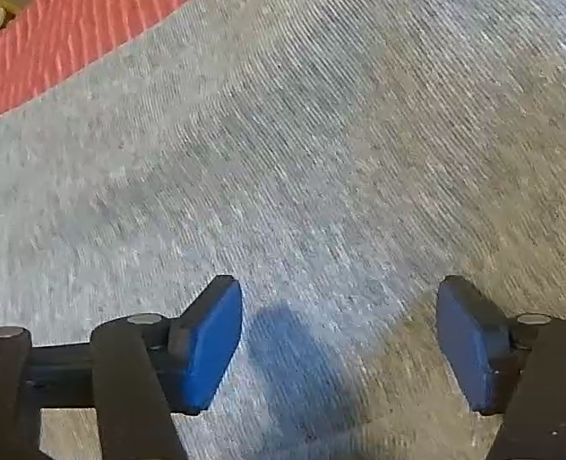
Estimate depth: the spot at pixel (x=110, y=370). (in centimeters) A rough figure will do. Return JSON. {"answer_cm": 9}
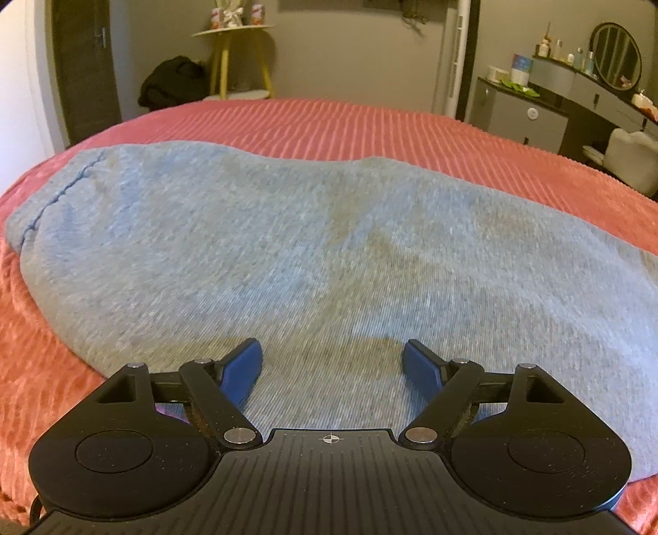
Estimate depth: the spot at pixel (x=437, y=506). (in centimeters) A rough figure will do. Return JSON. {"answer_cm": 4}
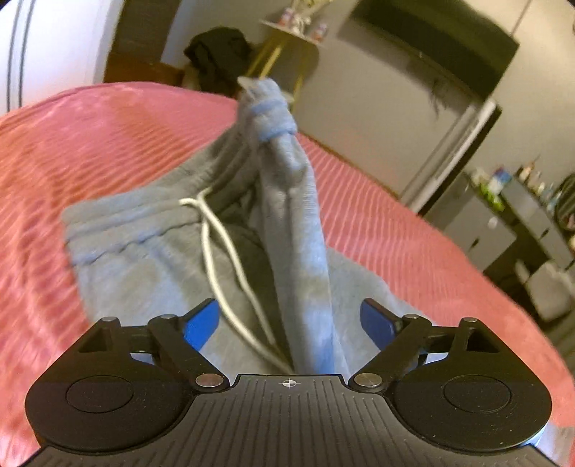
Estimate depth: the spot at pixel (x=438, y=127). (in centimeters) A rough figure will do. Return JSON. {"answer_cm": 147}
